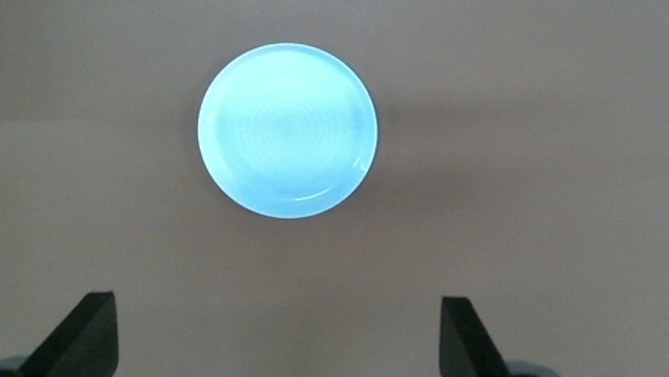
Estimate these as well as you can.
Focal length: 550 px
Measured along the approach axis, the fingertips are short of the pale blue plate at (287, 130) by 424 millimeters.
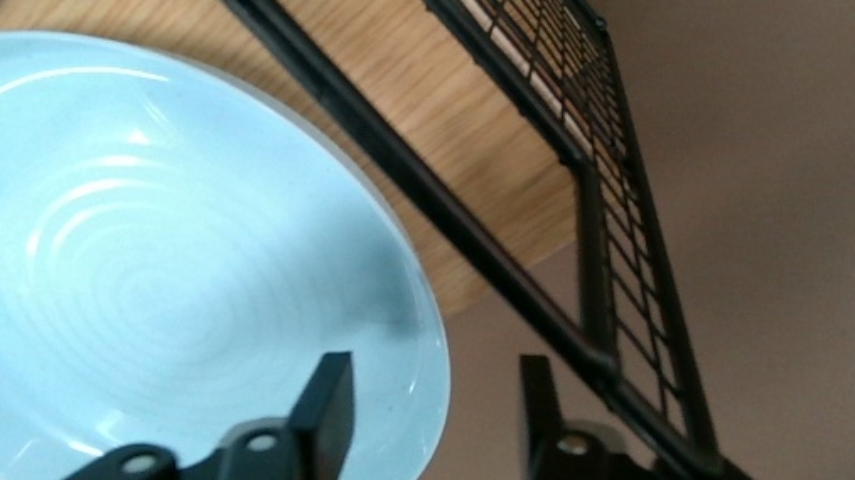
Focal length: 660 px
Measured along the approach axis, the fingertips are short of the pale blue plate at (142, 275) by 31 millimeters.
